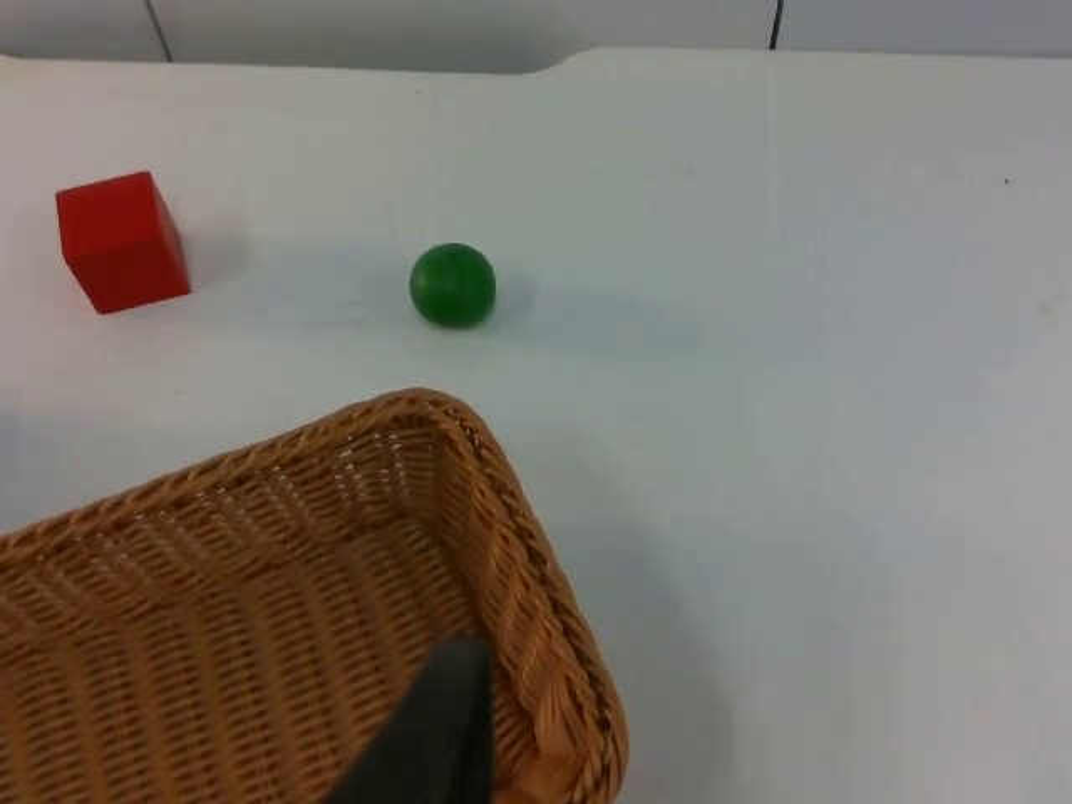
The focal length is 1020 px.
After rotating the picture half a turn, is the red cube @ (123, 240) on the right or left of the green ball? right
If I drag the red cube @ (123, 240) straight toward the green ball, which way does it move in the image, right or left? right
